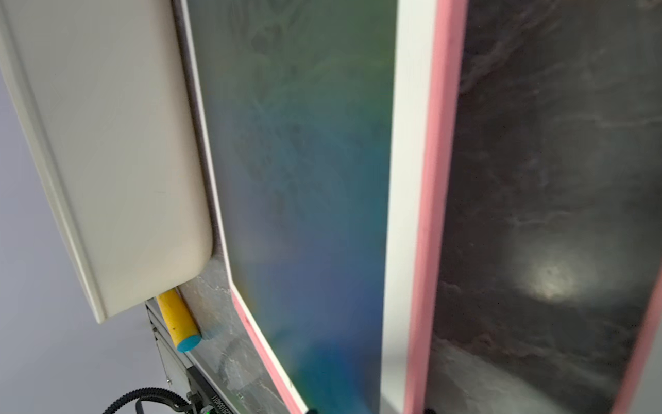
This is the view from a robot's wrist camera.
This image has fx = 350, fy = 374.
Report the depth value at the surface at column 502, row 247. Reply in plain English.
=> The estimated depth of the surface at column 502, row 247 from the camera is 90 mm.
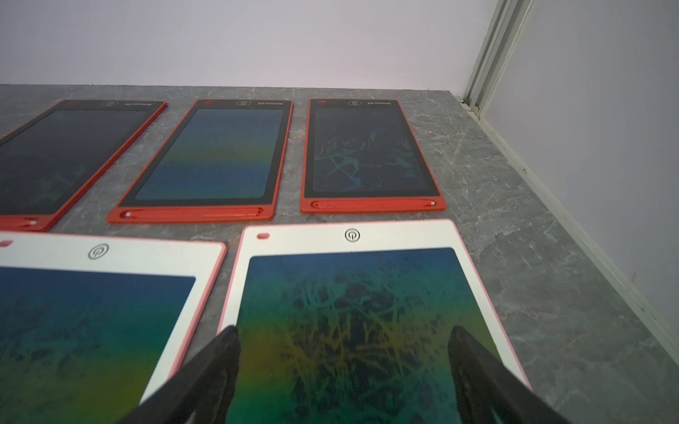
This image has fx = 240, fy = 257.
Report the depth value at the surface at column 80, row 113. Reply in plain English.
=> The estimated depth of the surface at column 80, row 113 from the camera is 333 mm.
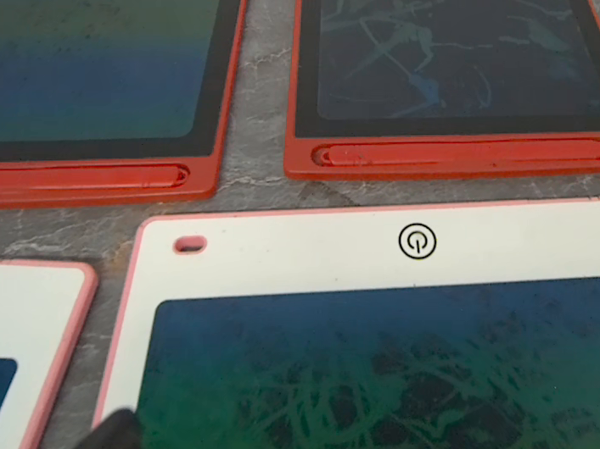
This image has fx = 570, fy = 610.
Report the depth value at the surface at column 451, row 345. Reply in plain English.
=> The estimated depth of the surface at column 451, row 345 from the camera is 177 mm.
